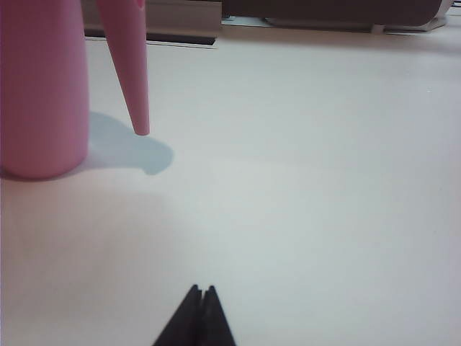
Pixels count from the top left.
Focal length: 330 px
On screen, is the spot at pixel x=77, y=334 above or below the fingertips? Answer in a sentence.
In the image, the spot at pixel x=77, y=334 is below the fingertips.
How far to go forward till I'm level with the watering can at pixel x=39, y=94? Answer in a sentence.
In the pointing direction, the distance still to close between the jaws and the watering can at pixel x=39, y=94 is 188 millimetres.
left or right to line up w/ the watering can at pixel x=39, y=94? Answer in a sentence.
For alignment with the watering can at pixel x=39, y=94, the direction of travel is left.
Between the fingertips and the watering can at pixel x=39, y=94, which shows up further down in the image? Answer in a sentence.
In the image, the fingertips appear further down.
